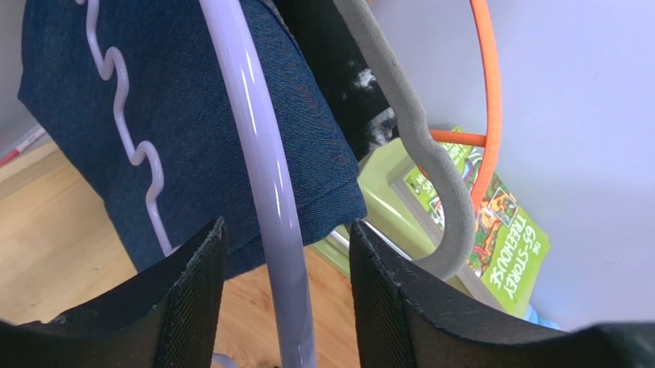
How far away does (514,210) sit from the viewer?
0.602 metres

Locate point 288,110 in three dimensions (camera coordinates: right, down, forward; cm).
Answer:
(-1.8, -3.3, 20.0)

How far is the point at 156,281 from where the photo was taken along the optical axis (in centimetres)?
8.9

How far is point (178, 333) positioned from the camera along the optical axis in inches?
3.32

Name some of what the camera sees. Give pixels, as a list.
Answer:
- hanger (235, 82)

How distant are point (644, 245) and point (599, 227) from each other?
0.055 metres

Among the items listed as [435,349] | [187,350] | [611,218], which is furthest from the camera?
[611,218]

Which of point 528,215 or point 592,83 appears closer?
point 592,83

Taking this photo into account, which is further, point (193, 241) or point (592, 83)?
point (592, 83)

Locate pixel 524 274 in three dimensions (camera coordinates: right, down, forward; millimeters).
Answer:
(236, 109, 575)

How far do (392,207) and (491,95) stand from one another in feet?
1.039

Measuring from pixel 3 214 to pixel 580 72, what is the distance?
65.0 cm

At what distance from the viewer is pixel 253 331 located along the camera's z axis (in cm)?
59.5

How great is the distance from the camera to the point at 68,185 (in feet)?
1.748

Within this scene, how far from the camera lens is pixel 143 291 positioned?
8.3 cm

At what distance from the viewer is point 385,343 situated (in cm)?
9.5

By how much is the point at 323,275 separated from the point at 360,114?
43.3 cm

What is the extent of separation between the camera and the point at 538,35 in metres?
0.488
